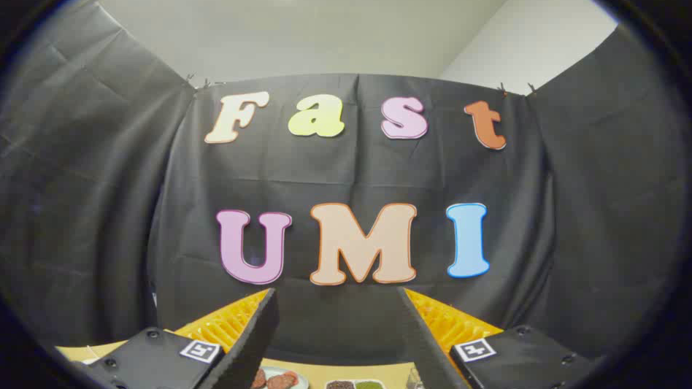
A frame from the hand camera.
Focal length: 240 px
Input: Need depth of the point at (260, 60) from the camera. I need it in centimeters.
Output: 246.9 centimeters.
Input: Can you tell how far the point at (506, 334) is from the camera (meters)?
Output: 0.065 meters.
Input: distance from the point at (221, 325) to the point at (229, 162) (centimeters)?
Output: 92.4 centimeters.
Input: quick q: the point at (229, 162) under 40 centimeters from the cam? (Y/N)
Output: N.
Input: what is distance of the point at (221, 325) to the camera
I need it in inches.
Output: 3.4 inches.
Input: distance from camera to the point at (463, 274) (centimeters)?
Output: 73.1 centimeters.
